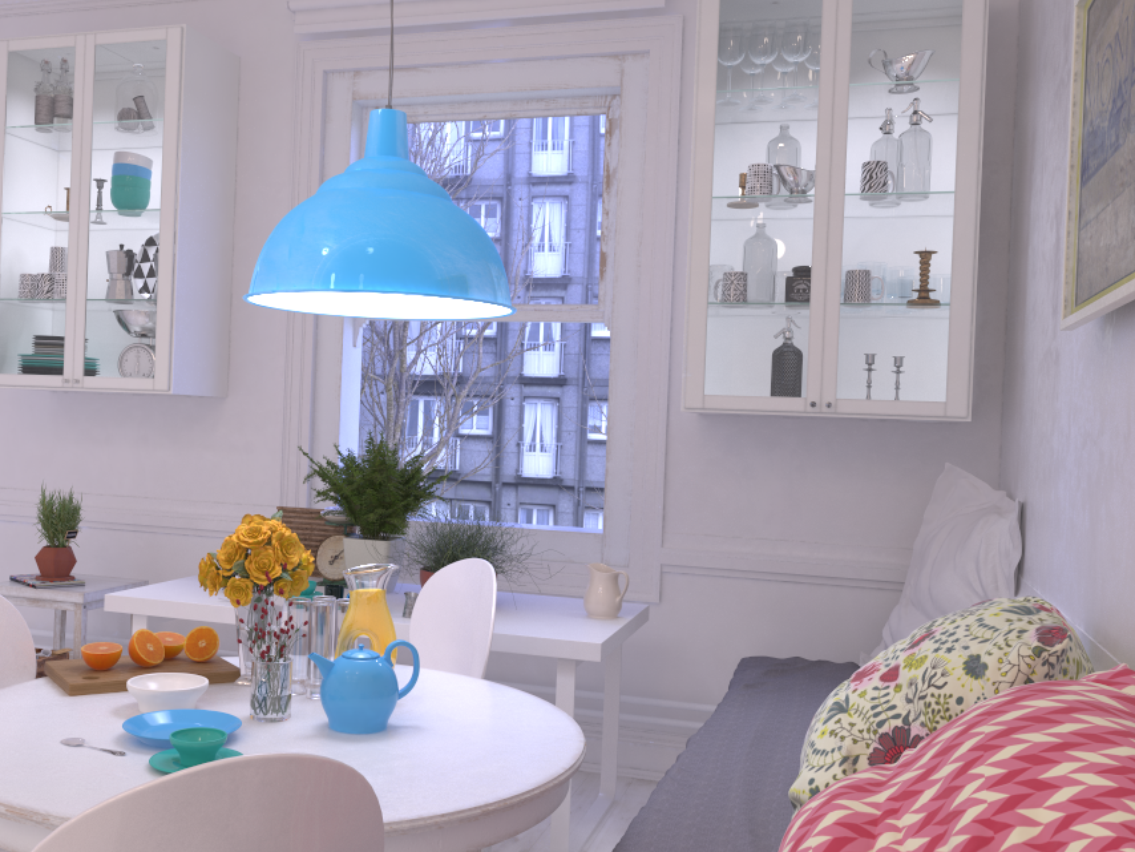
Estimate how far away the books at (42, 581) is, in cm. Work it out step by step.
Opposite edges: (9, 580), (84, 582)
Physical span ≈ 27.3 cm
Span in pixels = √((84 − 9)² + (582 − 580)²) = 75 px
Focal length ≈ 1180 px
Distance from the camera = focal length × physical span ÷ span in pixels = 1180 × 27.3 ÷ 75 = 429.5 cm
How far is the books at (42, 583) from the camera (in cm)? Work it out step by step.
Opposite edges: (11, 581), (85, 582)
Physical span ≈ 26.9 cm
Span in pixels = √((85 − 11)² + (582 − 581)²) = 74 px
Distance from the camera = focal length × physical span ÷ span in pixels = 1180 × 26.9 ÷ 74 = 428.9 cm
